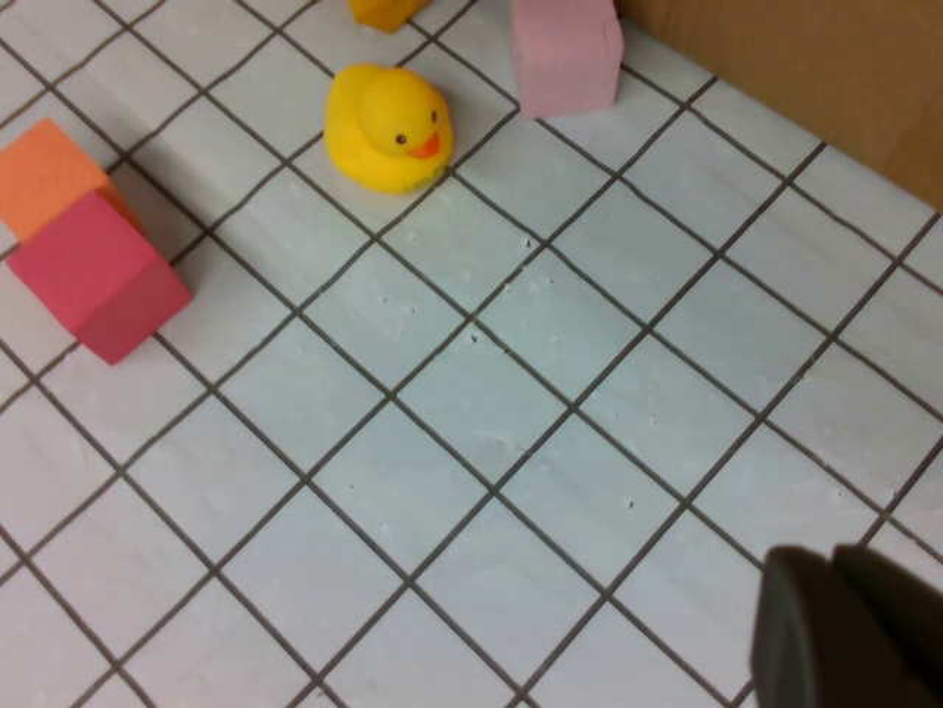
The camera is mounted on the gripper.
[request] the yellow duck at column 388, row 126, width
(in inches) Digits only.
[reply] 1.8
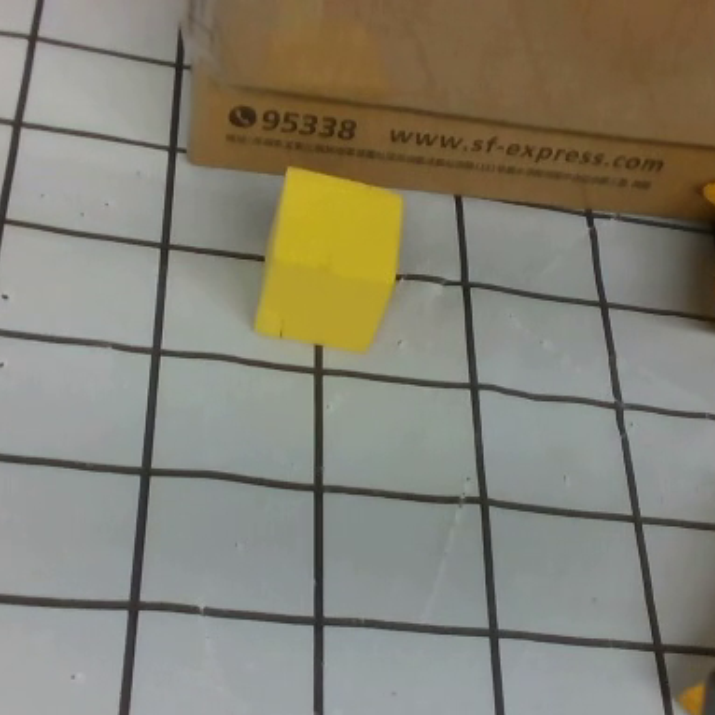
[request] the yellow cube, width
(in inches) Digits only.
[reply] 1.4
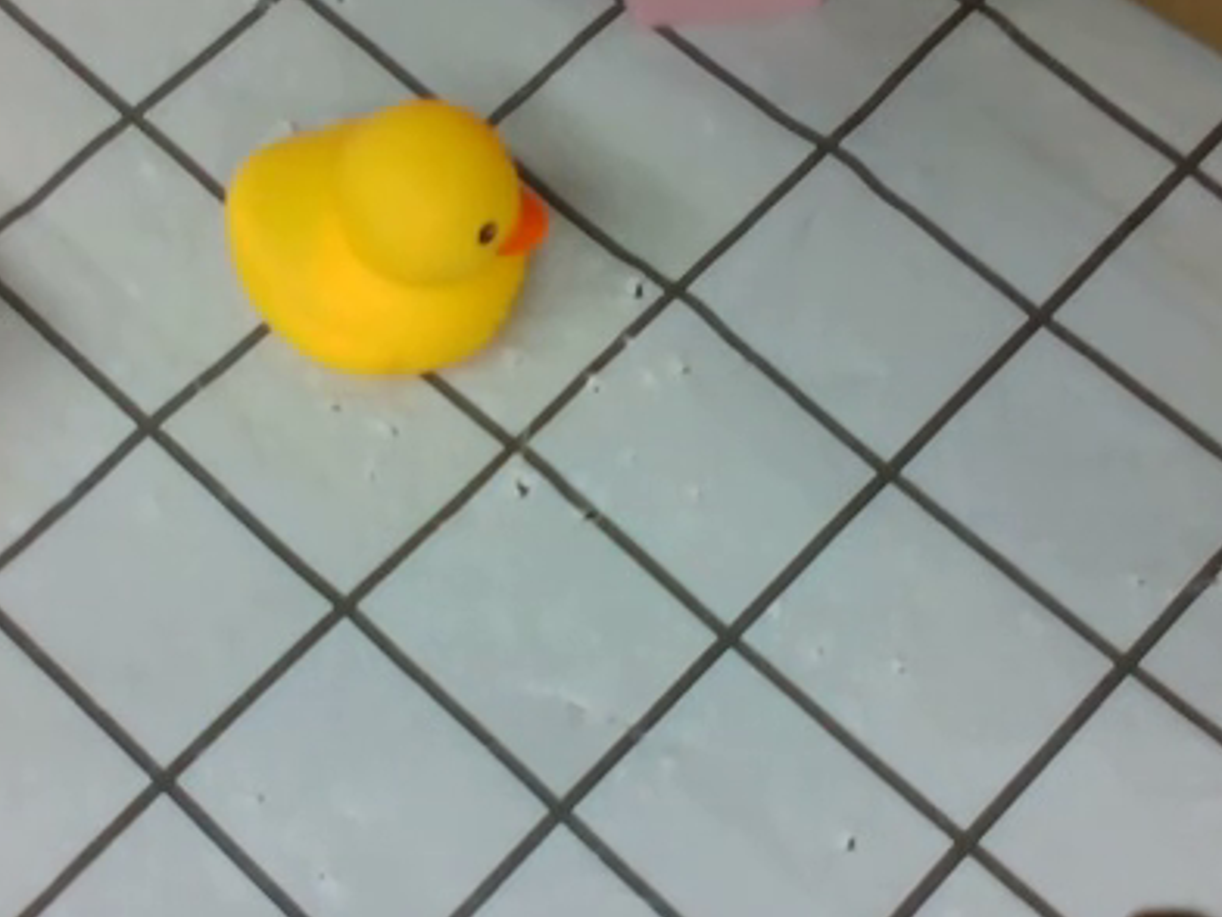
[request] the yellow rubber duck at column 384, row 232, width
(in inches) Digits only.
[reply] 2.0
